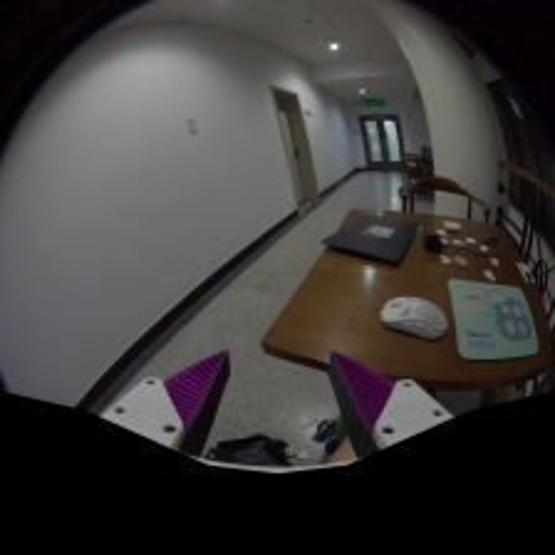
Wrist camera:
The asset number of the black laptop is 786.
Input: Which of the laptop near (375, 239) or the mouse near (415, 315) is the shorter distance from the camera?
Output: the mouse
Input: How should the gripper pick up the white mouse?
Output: Gently, by its sides.
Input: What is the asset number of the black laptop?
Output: The black laptop's asset number is 786.
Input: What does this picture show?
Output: A gripper with purple-lined fingers faces a wooden table holding several items, in a white-walled hallway.
